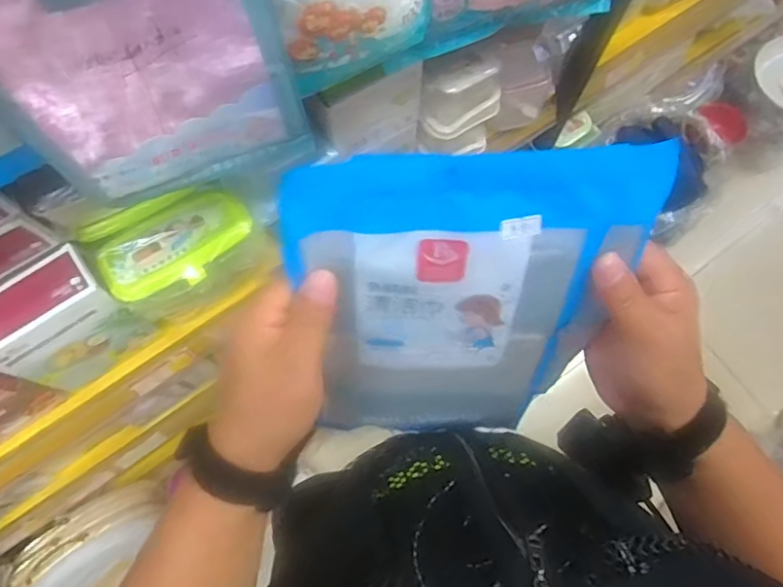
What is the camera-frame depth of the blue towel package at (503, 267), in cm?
36.2
